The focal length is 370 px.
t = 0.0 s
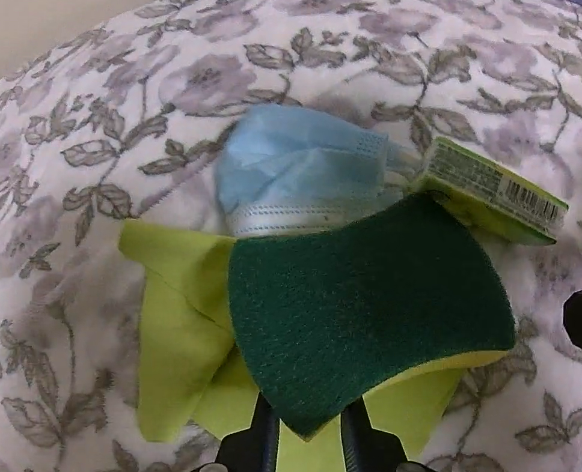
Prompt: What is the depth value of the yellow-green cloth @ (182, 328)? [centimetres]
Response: I'd say 16.1 cm.

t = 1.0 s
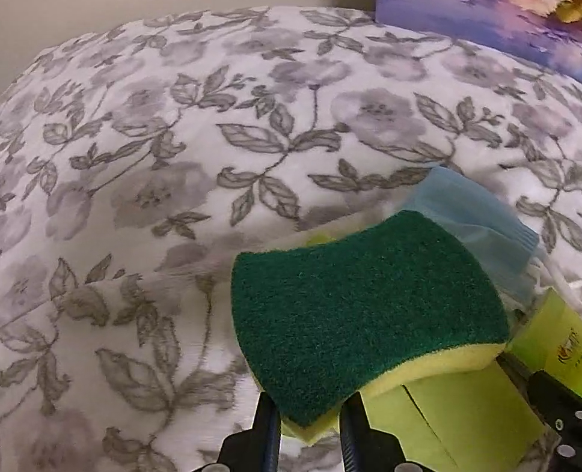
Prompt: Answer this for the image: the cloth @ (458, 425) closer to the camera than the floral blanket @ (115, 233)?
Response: Yes.

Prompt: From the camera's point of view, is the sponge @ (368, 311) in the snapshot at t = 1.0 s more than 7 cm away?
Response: Yes.

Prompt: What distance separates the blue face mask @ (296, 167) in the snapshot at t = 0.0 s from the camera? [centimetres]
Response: It's 16.5 cm away.

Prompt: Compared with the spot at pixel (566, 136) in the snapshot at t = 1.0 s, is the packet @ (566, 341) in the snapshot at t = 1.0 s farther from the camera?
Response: No.

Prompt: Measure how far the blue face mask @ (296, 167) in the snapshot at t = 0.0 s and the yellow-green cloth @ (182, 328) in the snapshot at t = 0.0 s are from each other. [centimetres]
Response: That's roughly 9.0 cm.

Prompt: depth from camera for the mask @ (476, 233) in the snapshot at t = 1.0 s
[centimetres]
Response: The mask @ (476, 233) in the snapshot at t = 1.0 s sits about 18.2 cm away.

